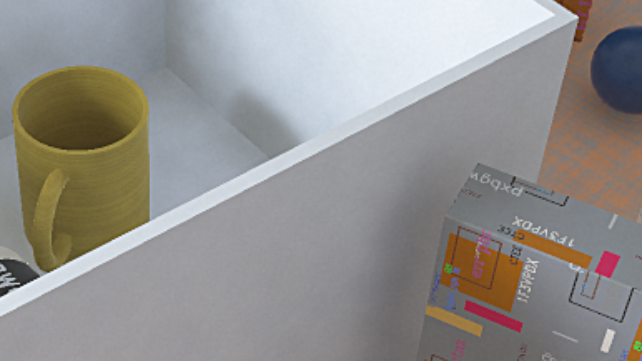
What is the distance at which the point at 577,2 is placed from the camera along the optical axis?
3.015ft

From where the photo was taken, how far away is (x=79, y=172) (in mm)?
700

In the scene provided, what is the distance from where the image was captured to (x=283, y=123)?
797 mm

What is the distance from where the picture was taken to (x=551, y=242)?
53.8 centimetres

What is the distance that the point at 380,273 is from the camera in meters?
0.60

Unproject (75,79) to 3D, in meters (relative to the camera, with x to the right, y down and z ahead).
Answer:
(-0.136, -0.056, 0.745)

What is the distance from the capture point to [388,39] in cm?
68.4

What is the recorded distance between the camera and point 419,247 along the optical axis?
2.006 ft

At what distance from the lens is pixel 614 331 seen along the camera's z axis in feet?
1.77

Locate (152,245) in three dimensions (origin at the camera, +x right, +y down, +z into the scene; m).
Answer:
(-0.059, 0.023, 0.475)
